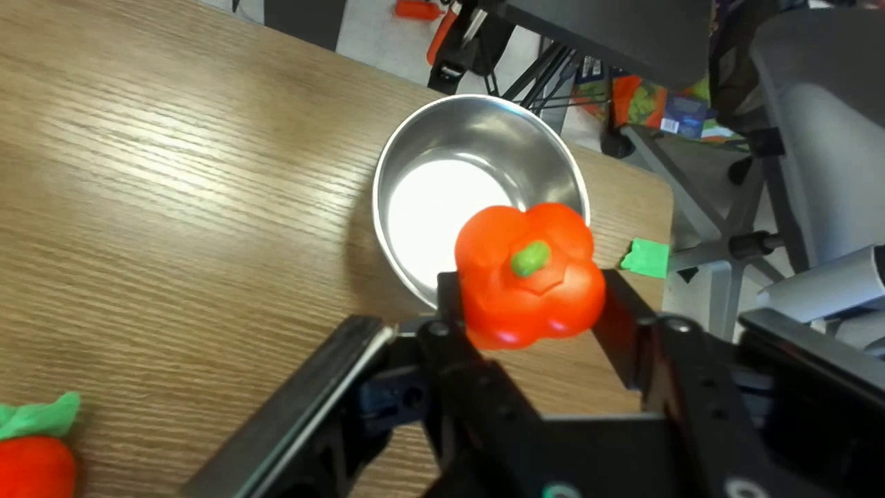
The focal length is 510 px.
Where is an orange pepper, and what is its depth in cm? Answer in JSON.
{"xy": [529, 275], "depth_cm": 14.5}
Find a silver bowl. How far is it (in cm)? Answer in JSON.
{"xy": [474, 156], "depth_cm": 31.3}
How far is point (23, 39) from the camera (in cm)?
25.5
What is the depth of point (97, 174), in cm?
25.5
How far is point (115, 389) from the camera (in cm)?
24.1
